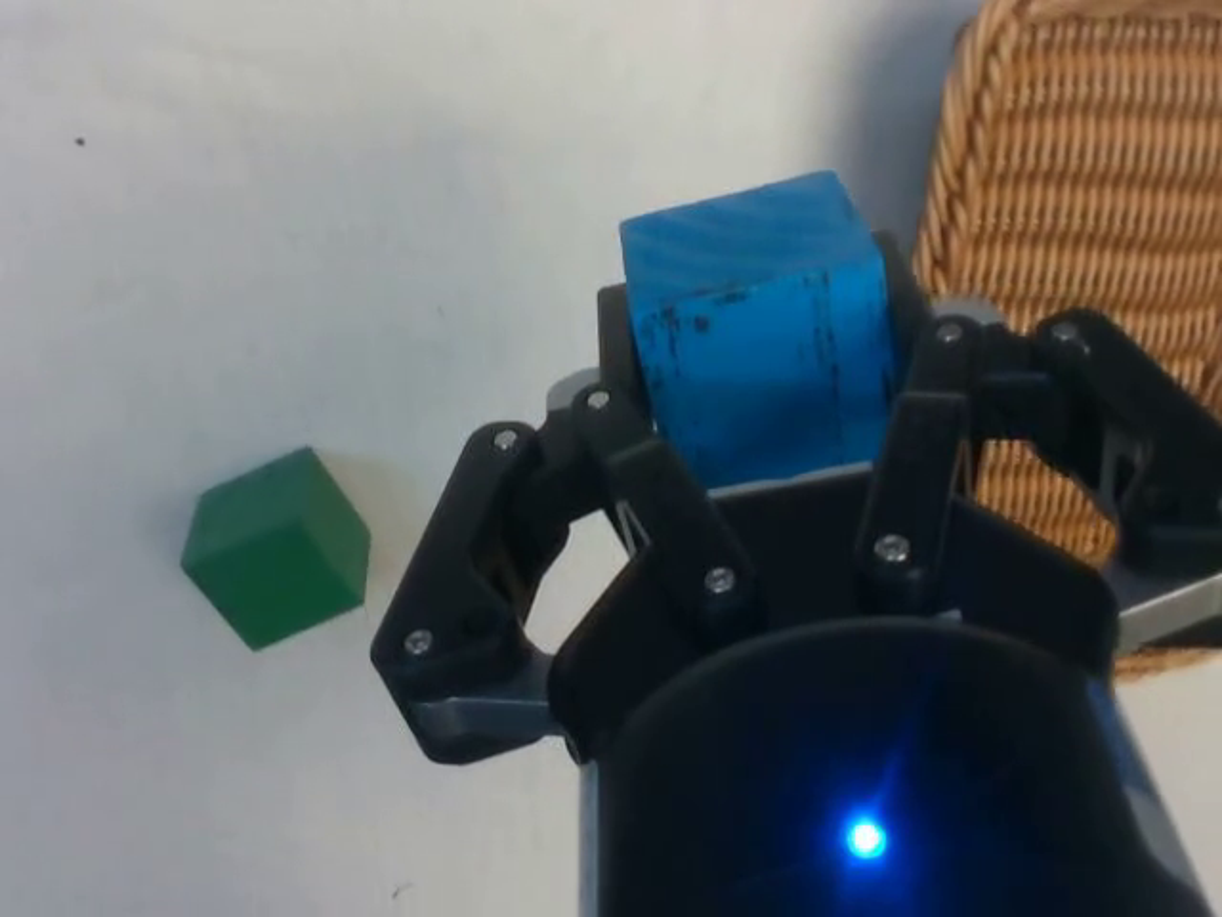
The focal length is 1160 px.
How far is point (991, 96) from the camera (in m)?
0.35
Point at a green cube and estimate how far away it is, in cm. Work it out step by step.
Position in the image: (277, 549)
Opposite edges: (199, 586), (357, 514)
Span in the image = sqrt((357 - 199)^2 + (586 - 514)^2) = 174 px
Physical span ≈ 6.9 cm
Depth = focal length * physical span / span in the image = 1160 * 6.9 / 174 = 46.0 cm
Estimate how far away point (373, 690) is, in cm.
54.2
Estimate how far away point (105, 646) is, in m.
0.51
